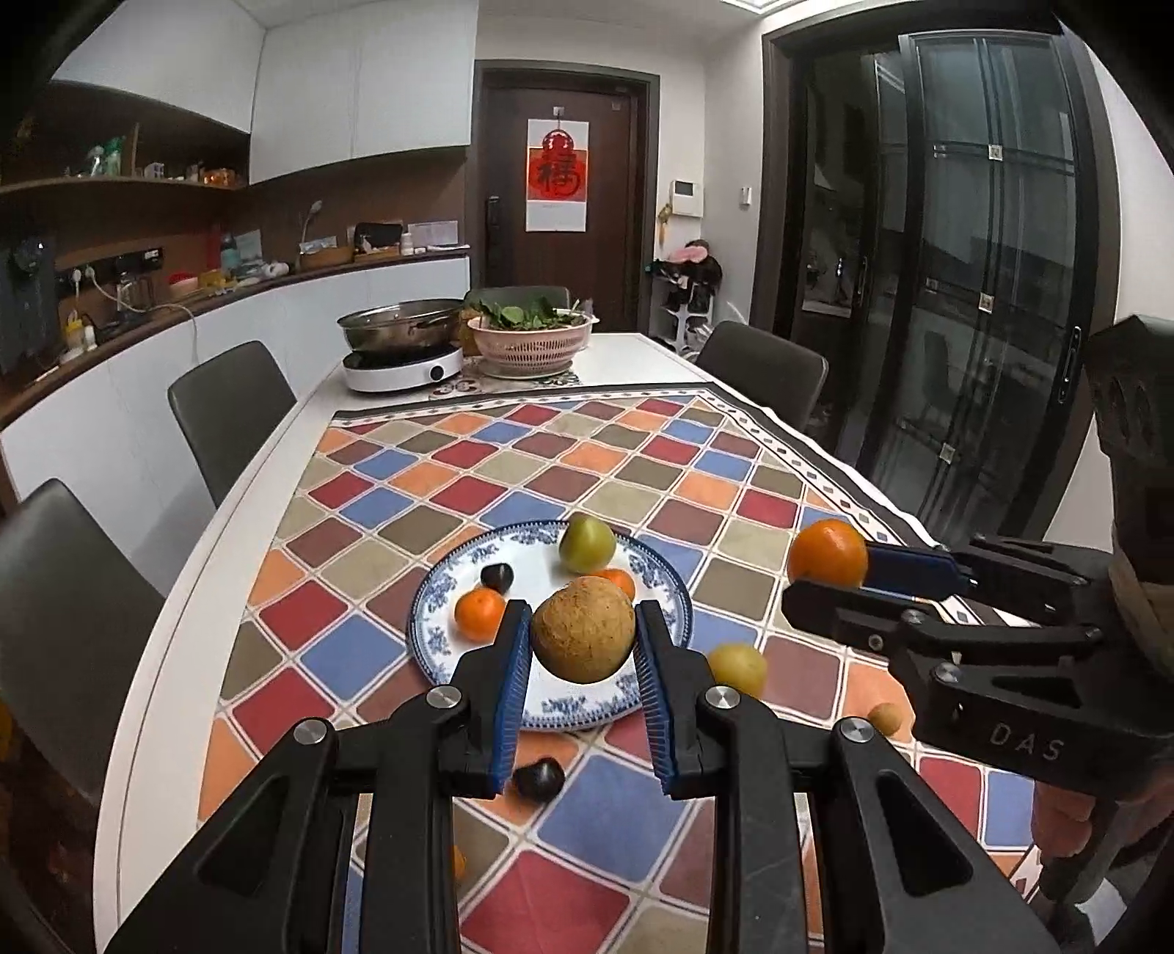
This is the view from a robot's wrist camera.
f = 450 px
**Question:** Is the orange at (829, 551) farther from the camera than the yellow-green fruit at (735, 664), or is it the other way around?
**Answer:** yellow-green fruit

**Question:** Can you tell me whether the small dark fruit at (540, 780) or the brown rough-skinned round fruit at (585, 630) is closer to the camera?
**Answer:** brown rough-skinned round fruit

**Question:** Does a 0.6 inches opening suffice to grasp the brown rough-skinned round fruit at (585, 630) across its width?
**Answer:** no

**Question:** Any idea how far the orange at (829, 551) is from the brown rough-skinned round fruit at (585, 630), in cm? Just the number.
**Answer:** 9.2

